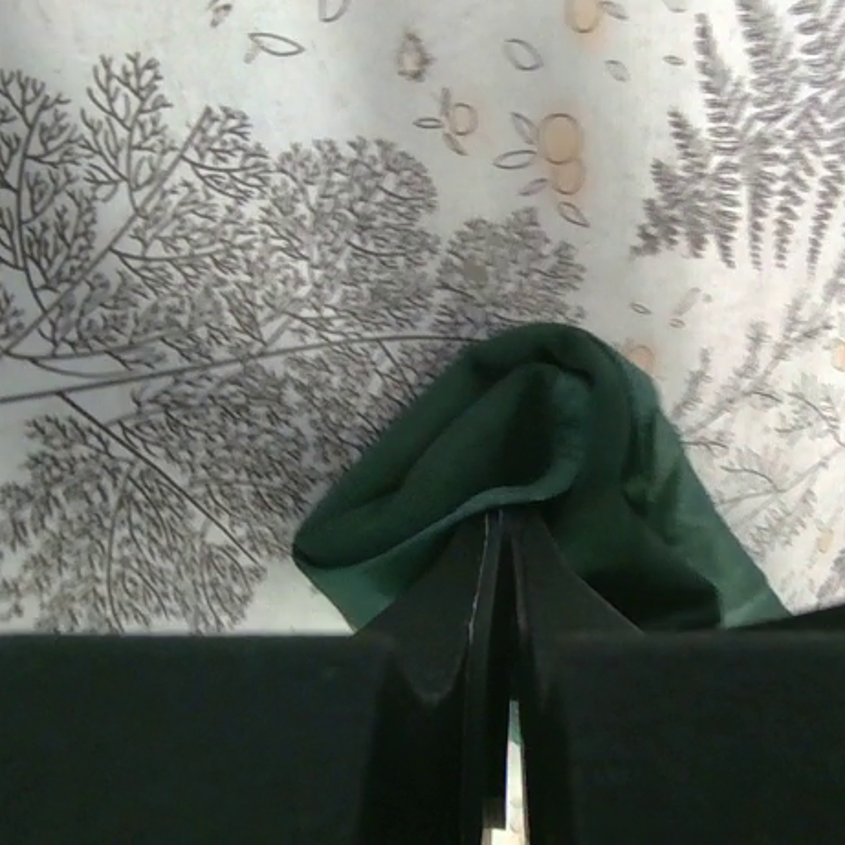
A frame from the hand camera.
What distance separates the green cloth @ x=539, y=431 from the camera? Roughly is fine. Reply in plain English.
It's 15 cm away.
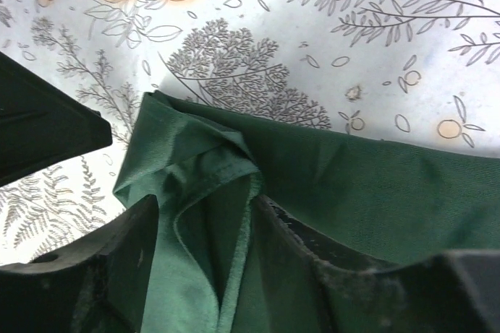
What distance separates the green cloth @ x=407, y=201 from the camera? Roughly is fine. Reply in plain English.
It's 13 cm away.
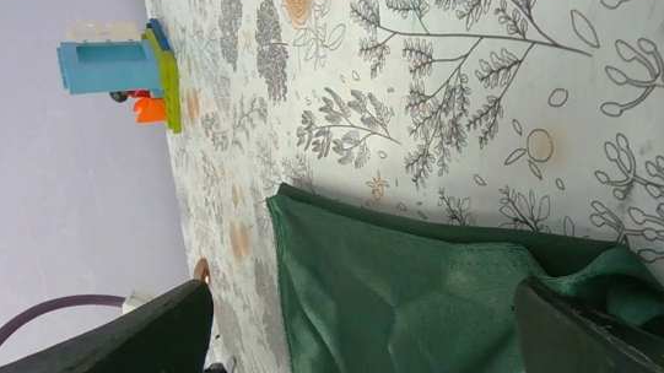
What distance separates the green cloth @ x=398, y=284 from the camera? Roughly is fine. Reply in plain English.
It's 21 cm away.
